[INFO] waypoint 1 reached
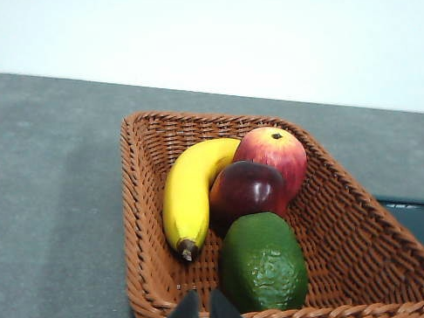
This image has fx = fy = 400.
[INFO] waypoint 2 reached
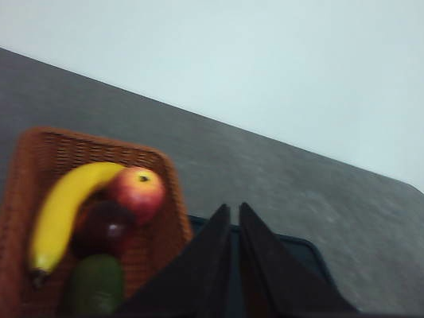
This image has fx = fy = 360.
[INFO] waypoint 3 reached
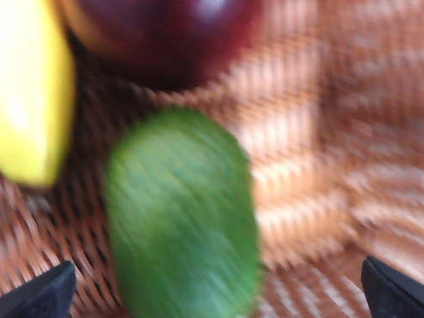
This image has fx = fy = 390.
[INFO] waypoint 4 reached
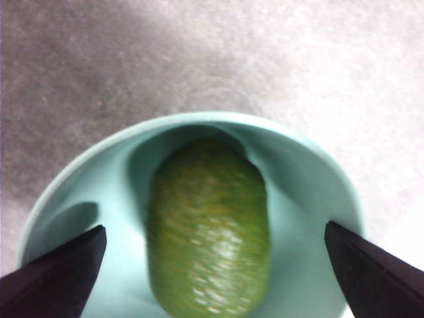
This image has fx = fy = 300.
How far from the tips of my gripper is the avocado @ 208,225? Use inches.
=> 0.5 inches
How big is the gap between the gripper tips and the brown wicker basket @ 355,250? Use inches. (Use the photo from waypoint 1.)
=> 8.7 inches
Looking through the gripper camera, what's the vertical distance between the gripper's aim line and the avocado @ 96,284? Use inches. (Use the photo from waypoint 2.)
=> 6.8 inches down
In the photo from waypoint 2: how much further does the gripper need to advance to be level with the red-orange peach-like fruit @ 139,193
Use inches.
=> 10.8 inches
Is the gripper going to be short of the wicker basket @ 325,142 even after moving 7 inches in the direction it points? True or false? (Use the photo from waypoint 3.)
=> False
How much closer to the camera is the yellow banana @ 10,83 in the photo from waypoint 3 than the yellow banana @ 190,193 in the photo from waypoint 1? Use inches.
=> 8.0 inches
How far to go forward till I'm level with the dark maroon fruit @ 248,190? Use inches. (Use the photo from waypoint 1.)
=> 7.6 inches
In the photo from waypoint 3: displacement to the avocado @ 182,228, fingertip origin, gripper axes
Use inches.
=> 0.5 inches to the left / 0.6 inches up / 0.0 inches forward
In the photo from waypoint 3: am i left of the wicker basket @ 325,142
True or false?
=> True
